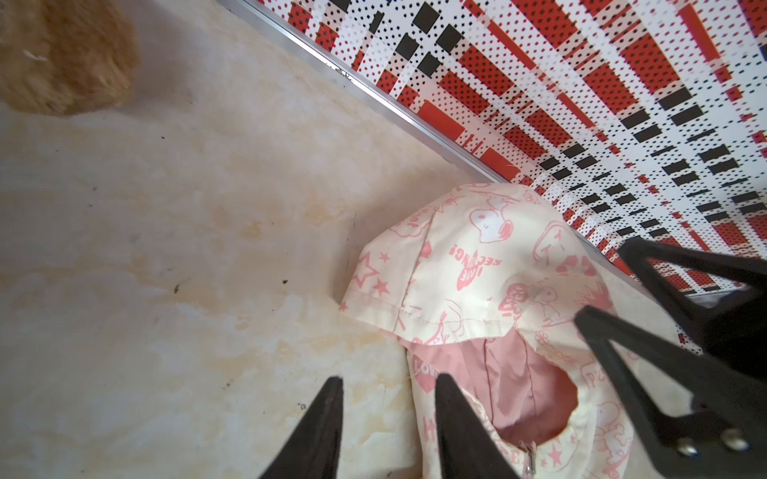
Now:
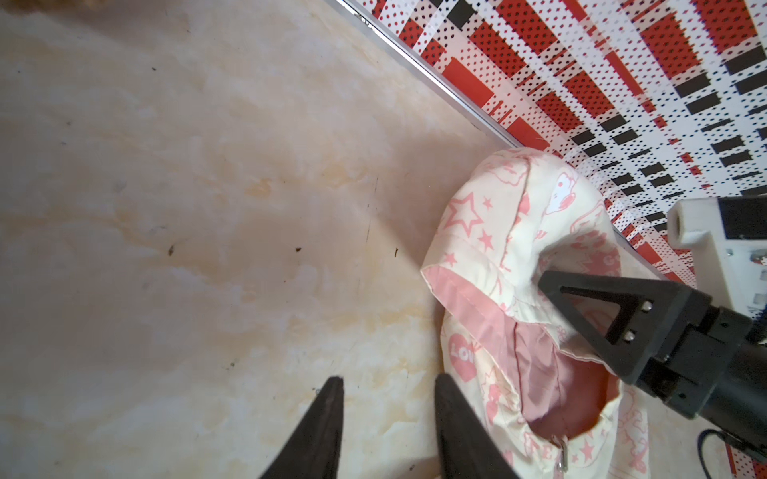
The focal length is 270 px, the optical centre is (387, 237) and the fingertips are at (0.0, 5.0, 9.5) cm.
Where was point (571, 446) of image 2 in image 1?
[540, 451]
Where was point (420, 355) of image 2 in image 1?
[396, 371]
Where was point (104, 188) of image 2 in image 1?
[122, 240]
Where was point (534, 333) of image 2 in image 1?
[505, 346]
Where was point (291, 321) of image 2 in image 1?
[279, 345]
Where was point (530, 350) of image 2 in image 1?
[500, 362]
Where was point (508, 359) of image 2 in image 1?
[478, 372]
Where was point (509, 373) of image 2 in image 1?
[473, 385]
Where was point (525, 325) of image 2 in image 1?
[497, 340]
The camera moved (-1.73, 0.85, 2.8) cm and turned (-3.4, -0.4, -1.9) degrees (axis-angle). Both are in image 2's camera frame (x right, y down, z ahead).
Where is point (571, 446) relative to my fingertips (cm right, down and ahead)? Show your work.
Match in image 1: (540, 451)
Lens distortion: small
With the camera's turn undone = (540, 451) rotated by (3.4, 0.4, 1.9) degrees = (529, 431)
Disparity in x = 529 - 571 = -42 px
Pixels from centre = 529 - 387 = 142 px
Depth = (focal length × move right - pixels from centre × move ahead) / disparity = (270 × (-1.73) - 142 × 2.8) / (-42) = (-467.1 - 397.6) / (-42) = -864.7 / (-42) = 20.6 cm
Right of the camera ≈ 14.1 cm
Down from the camera ≈ 15.1 cm
Offset = (right, down, depth) - fingertips = (14.1, 15.1, 20.6) - (0.0, 5.0, 9.5) = (14.1, 10.1, 11.1) cm
Between the fingers? no
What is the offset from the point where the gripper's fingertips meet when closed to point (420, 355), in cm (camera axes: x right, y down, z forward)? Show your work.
Match in image 1: (396, 371)
Lens distortion: small
With the camera's turn undone = (396, 371) rotated by (3.4, 0.4, 1.9) degrees = (394, 352)
Disparity in x = 394 - 420 = -26 px
Pixels from centre = 394 - 387 = 7 px
Depth = (focal length × move right - pixels from centre × move ahead) / disparity = (270 × (-1.73) - 7 × 2.8) / (-26) = (-467.1 - 19.6) / (-26) = -486.7 / (-26) = 18.7 cm
Right of the camera ≈ 2.2 cm
Down from the camera ≈ 7.7 cm
Offset = (right, down, depth) - fingertips = (2.2, 7.7, 18.7) - (0.0, 5.0, 9.5) = (2.2, 2.7, 9.2) cm
Between the fingers? no
